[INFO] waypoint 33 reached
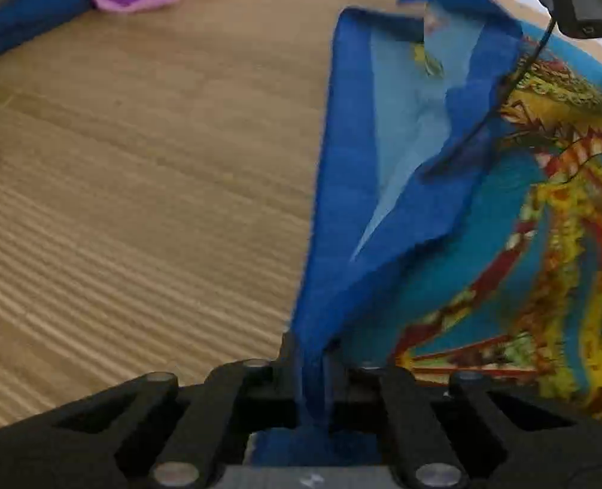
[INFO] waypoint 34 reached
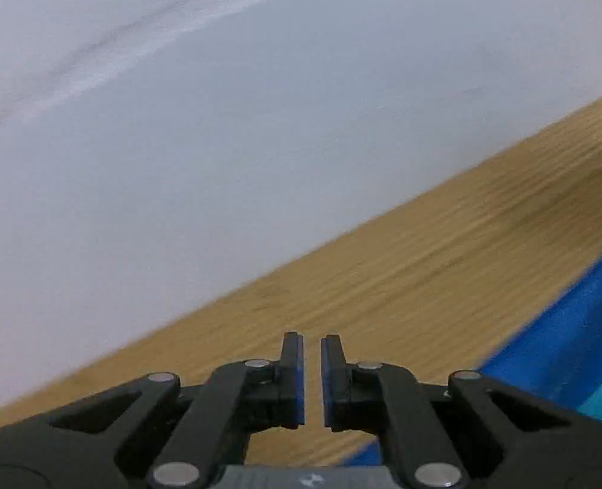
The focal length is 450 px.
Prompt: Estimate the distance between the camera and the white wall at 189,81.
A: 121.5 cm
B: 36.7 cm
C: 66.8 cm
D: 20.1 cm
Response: D: 20.1 cm

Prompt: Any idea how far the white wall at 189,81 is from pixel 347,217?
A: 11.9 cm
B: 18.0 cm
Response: A: 11.9 cm

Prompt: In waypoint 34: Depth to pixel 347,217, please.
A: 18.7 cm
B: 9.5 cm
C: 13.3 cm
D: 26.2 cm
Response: D: 26.2 cm

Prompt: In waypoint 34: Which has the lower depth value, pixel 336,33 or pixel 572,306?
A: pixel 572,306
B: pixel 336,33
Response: A: pixel 572,306

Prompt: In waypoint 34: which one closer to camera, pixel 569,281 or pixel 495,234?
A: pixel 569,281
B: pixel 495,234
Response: A: pixel 569,281

